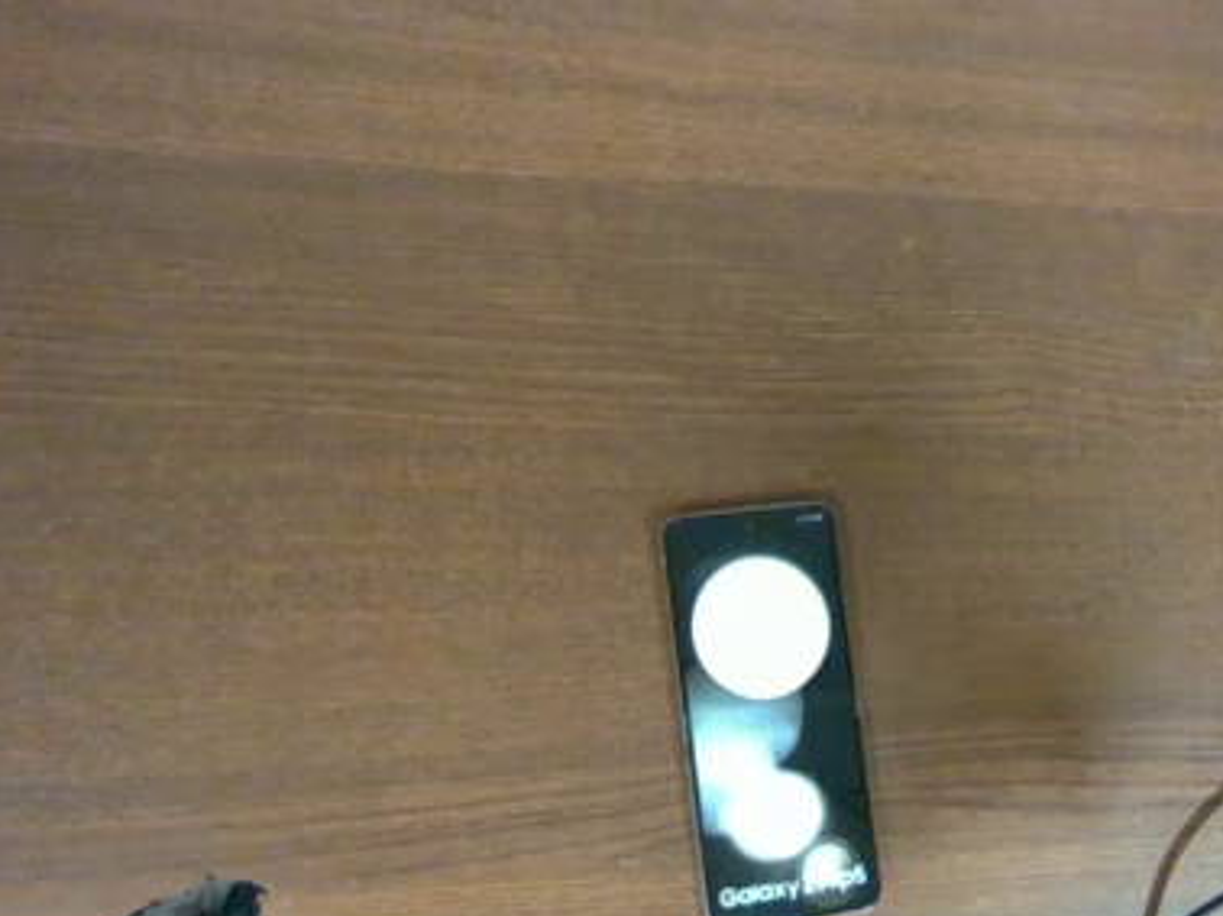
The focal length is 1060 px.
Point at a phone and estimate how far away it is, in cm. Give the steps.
Location: (758, 619)
Opposite edges: (685, 726), (855, 704)
Size in pixels = √((855 - 685)² + (726 - 704)²) = 171 px
Real size ≈ 6.9 cm
Distance from the camera = focal length × real size / size in pixels = 1060 × 6.9 / 171 = 42.8 cm
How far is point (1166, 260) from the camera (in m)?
0.487
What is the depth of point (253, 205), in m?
0.400
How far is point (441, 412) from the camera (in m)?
0.407
